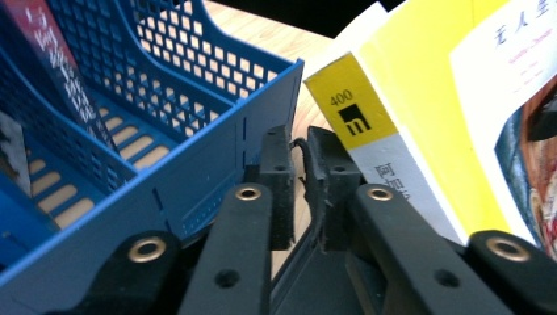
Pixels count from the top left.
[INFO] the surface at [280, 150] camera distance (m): 0.10
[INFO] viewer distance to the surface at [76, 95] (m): 0.17
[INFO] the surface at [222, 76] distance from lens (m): 0.32
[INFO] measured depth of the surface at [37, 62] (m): 0.15
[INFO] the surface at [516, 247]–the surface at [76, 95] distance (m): 0.21
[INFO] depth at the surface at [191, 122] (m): 0.26
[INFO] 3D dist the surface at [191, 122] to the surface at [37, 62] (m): 0.12
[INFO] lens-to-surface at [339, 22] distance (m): 1.05
